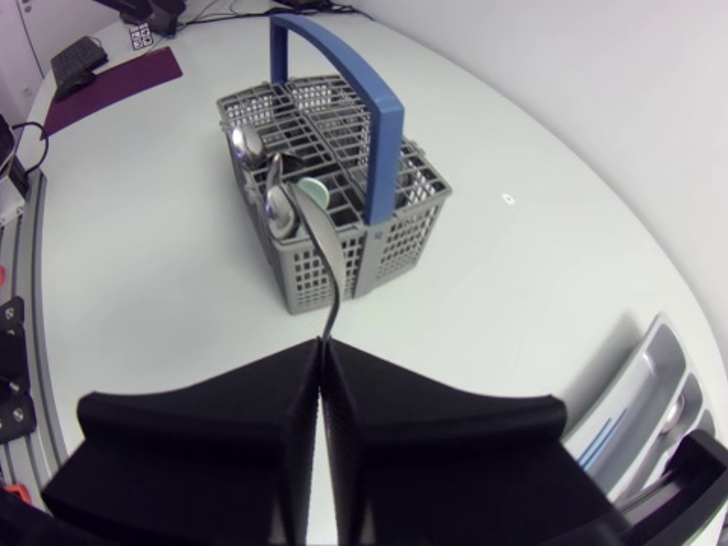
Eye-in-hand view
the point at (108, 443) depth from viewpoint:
3.4cm.
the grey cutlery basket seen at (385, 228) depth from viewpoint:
25.3cm.
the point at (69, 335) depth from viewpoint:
27.1cm.
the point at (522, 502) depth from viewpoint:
3.1cm.
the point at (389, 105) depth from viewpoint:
17.2cm.
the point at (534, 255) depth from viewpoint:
40.2cm.
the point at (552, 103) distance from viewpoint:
55.3cm.
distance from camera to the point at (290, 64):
59.9cm.
